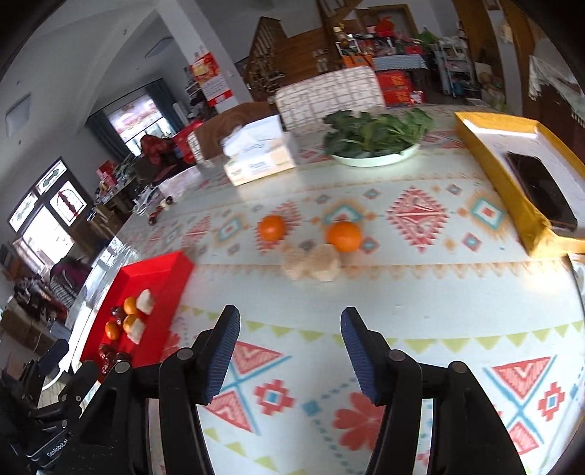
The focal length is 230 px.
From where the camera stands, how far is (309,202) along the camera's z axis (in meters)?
0.315

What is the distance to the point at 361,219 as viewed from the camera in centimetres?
25.2

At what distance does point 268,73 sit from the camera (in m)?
2.871

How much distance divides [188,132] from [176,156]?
1092 mm

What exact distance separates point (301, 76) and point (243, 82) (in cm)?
117.1

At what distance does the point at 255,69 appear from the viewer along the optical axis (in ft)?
8.663

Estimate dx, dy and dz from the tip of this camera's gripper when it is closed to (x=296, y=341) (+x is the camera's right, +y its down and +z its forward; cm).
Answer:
(0.6, 4.2, 5.7)

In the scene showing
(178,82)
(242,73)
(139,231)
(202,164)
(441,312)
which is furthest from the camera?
(178,82)

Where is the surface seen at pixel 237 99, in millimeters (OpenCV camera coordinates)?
(-603, -1777, 2123)

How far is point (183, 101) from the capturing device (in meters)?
5.399

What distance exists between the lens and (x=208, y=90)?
203.7 centimetres

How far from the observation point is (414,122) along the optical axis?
0.853ft

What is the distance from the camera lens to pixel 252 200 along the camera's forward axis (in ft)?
1.270

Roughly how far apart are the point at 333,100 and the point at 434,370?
89.1 cm

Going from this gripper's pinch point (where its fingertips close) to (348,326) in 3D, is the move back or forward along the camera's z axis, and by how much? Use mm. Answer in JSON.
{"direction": "back", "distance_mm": 27}

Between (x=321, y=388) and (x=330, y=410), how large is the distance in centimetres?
2.1

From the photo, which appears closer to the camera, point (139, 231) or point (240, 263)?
point (240, 263)

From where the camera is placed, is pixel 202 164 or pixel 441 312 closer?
pixel 441 312

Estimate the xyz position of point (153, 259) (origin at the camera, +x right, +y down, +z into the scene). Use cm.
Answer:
(-23.3, 1.3, 33.8)

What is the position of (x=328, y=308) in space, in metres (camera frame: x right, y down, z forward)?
(0.036, 0.051, 0.196)

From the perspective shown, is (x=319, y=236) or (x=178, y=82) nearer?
(x=319, y=236)

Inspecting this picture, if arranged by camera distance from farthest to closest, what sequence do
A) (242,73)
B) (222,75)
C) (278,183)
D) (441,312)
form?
1. (242,73)
2. (222,75)
3. (278,183)
4. (441,312)

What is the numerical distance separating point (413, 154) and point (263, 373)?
0.366 m

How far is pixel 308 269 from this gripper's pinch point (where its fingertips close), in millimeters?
84

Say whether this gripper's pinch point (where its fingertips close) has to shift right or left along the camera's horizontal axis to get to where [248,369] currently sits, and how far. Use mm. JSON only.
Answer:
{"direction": "left", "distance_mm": 39}

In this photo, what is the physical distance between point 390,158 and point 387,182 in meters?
0.044

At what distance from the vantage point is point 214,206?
0.445 m
